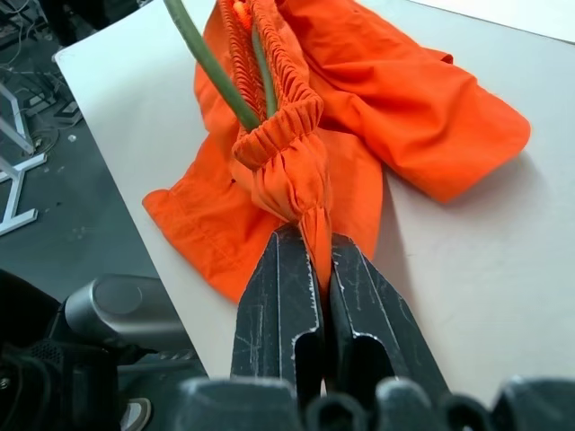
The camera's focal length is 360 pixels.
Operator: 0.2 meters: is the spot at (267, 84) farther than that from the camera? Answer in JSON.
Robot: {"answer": false}
